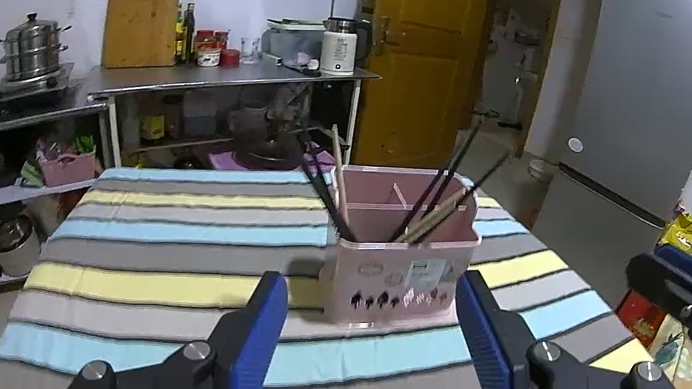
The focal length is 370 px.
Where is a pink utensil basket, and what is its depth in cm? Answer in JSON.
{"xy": [376, 280], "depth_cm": 35.2}
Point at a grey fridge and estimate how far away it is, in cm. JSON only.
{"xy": [656, 66], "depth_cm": 88.3}
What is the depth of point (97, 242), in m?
0.382
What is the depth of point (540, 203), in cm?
240.7
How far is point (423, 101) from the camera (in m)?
2.009
